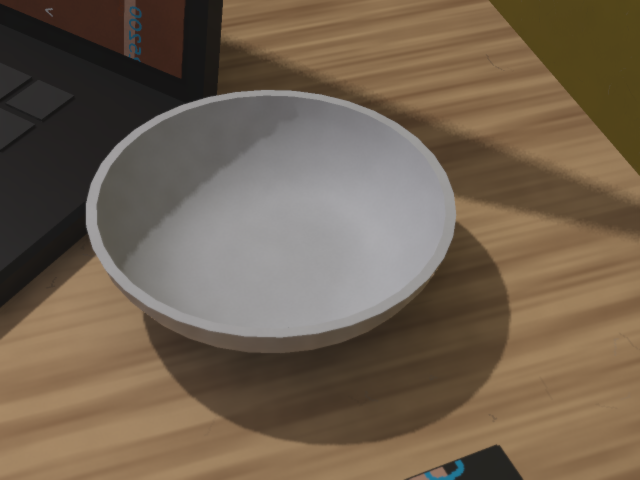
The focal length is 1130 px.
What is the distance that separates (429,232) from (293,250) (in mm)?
43

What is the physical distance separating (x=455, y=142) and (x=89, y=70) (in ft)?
0.425

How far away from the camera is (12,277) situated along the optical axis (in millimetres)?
323

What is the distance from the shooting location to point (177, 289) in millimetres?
327

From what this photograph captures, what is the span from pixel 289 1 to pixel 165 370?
19.4 centimetres

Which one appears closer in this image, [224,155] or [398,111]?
[224,155]

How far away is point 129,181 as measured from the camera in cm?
33.8

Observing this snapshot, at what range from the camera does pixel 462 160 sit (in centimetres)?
38.1

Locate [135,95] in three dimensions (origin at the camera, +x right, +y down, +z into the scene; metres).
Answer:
(-0.063, -0.049, 0.382)

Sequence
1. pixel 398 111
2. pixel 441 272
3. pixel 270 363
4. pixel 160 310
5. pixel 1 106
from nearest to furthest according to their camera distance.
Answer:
pixel 160 310, pixel 270 363, pixel 441 272, pixel 1 106, pixel 398 111

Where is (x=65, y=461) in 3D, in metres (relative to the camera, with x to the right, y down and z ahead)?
(-0.065, 0.057, 0.289)

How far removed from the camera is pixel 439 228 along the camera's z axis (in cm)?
32.1

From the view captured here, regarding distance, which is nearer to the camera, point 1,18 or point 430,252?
point 430,252

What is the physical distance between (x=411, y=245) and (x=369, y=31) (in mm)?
134

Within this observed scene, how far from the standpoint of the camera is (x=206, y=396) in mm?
305

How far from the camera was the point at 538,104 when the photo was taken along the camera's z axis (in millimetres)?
405

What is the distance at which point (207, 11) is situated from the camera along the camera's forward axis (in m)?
0.357
